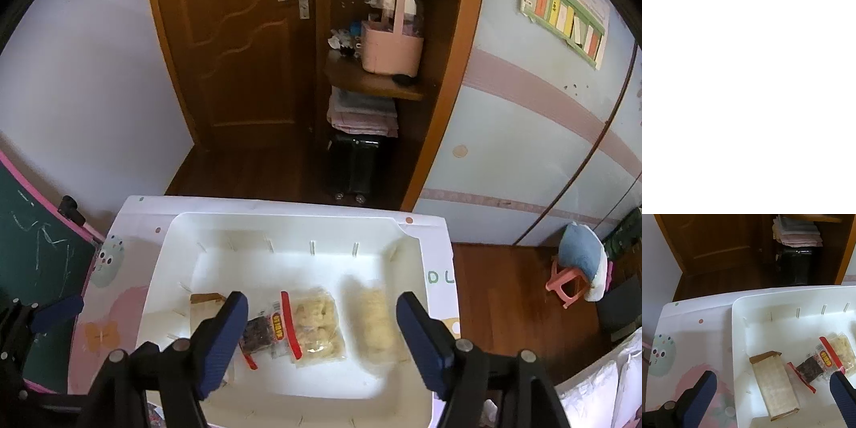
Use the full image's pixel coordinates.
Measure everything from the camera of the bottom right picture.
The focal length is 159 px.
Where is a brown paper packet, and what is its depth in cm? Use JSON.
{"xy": [775, 388], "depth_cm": 27.4}
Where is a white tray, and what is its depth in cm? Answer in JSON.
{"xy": [744, 310], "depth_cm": 30.1}
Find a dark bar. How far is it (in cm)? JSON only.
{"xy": [808, 368], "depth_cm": 27.6}
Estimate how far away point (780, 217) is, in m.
0.904
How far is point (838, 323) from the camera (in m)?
0.341
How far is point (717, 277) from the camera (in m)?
1.353
